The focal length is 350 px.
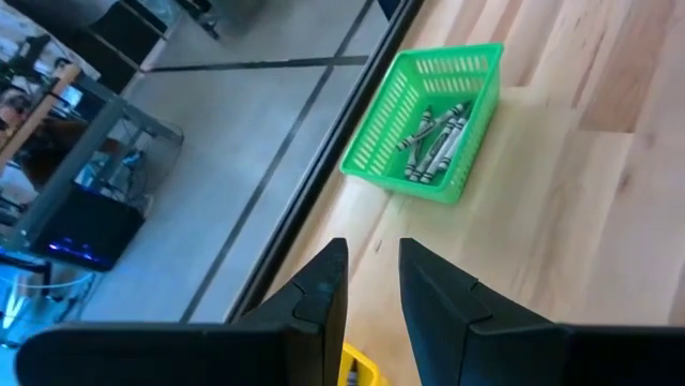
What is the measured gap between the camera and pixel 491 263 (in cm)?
27.7

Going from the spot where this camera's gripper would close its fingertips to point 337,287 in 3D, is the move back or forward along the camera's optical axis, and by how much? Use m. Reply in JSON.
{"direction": "back", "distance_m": 0.037}

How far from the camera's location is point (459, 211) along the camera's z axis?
31.2 cm

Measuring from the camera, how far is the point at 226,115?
2.649 meters

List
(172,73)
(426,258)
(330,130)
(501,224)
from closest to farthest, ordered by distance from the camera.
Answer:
(426,258)
(501,224)
(330,130)
(172,73)

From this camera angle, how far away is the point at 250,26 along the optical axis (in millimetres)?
3228

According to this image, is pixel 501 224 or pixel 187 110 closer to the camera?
pixel 501 224

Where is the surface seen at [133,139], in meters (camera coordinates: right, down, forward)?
(-1.895, -0.504, 3.085)

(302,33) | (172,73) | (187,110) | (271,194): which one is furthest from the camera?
(172,73)

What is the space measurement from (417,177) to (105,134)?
9.380 ft

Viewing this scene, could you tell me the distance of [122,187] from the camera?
2.979 m

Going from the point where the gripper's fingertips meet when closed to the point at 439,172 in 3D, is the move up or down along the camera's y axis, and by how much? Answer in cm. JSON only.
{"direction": "up", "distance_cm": 4.2}

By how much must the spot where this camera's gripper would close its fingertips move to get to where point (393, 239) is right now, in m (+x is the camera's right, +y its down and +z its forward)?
(0.037, 0.023, 0.226)

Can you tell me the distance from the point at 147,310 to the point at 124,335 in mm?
2388

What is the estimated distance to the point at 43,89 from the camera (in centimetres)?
227.2

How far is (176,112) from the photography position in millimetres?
3239

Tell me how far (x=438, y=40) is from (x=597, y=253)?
310 millimetres

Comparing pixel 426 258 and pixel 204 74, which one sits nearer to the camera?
pixel 426 258

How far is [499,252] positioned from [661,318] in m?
0.102

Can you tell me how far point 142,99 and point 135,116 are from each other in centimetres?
159.5

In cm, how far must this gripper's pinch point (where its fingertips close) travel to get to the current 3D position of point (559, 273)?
20.4

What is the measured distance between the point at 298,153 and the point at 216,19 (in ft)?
7.672

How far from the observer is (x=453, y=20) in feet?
1.430

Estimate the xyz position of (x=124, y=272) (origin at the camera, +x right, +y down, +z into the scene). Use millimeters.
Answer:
(-1515, 528, 2368)

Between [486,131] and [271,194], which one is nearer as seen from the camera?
[486,131]

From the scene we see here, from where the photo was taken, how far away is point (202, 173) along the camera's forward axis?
242.2 centimetres

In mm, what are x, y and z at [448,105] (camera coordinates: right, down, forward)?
(112, -97, 370)
